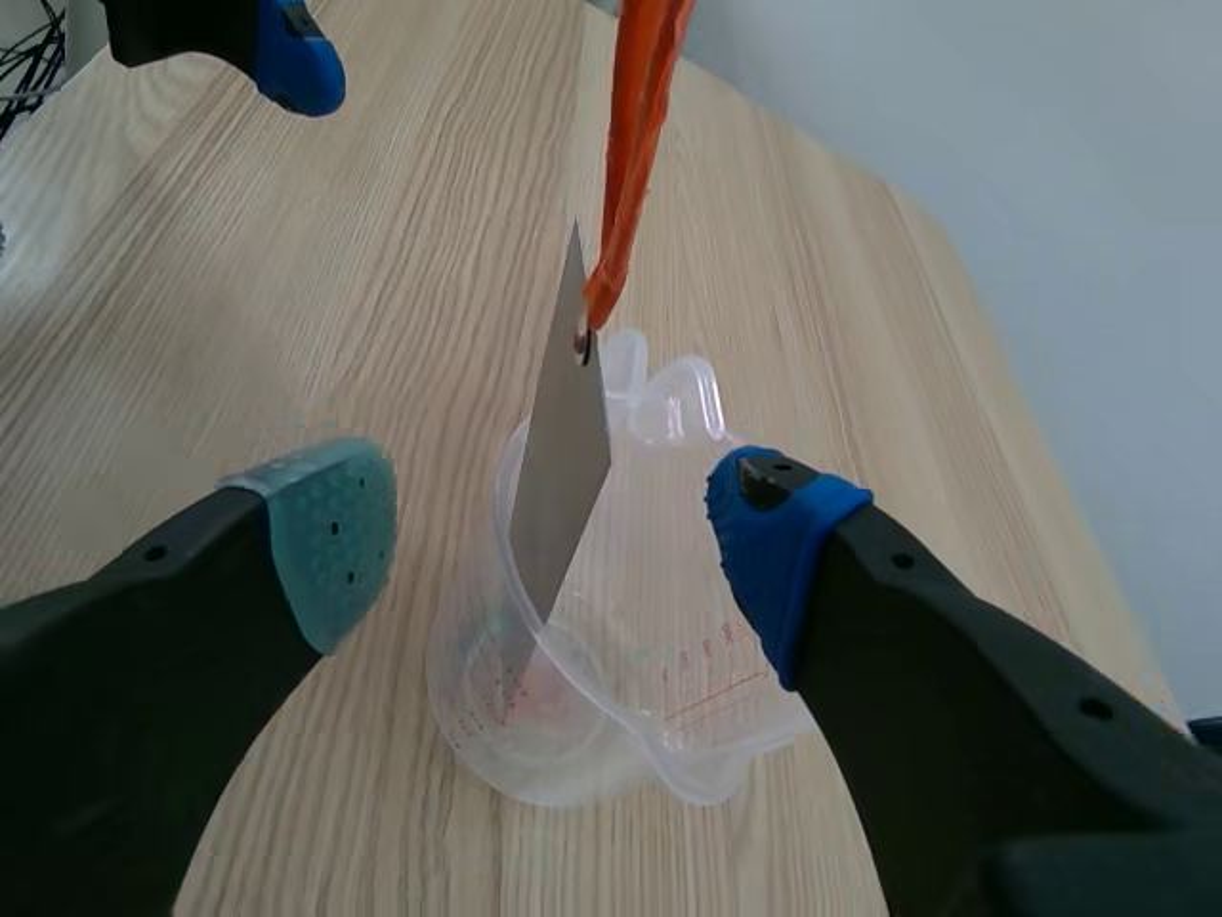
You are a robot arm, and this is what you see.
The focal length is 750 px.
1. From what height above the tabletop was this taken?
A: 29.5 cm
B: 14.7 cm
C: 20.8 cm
C
